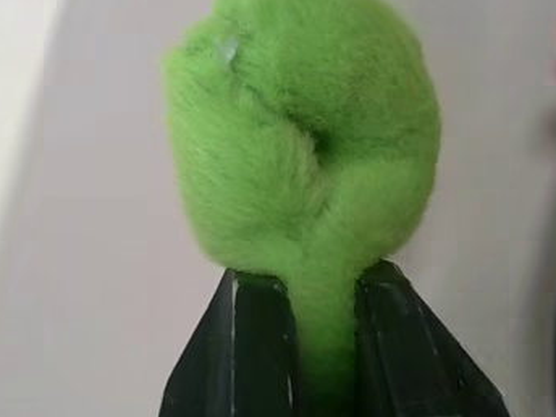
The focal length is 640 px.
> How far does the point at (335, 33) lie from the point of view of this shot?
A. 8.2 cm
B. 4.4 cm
A.
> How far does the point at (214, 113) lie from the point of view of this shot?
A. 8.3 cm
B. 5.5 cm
A.
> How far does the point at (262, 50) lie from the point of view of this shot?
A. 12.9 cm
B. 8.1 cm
B.
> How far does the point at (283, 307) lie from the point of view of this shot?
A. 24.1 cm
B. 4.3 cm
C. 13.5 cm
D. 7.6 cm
D.
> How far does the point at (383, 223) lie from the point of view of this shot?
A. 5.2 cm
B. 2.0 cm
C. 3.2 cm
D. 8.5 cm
D.
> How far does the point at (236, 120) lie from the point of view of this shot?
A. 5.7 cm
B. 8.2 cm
B.
